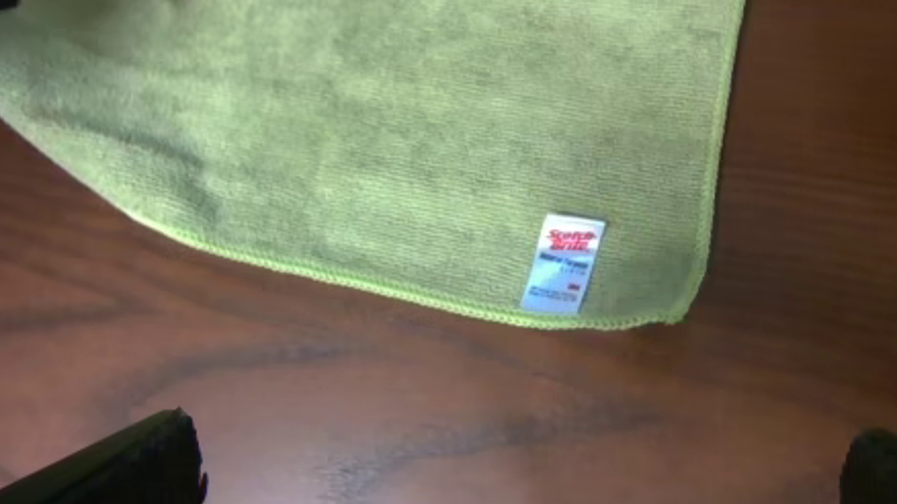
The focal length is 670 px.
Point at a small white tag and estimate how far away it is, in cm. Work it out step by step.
Position in the image: (572, 234)
Edges: (550, 311), (575, 218)
Size in pixels = sqrt((575 - 550)**2 + (311 - 218)**2) = 96 px
True size ~ 3.4 cm
Distance = focal length * true size / size in pixels = 670 * 3.4 / 96 = 23.7 cm
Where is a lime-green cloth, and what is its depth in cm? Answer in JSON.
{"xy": [353, 62], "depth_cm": 26.6}
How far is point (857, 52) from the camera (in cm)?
25.0
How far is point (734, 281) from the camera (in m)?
0.23
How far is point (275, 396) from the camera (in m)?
0.24
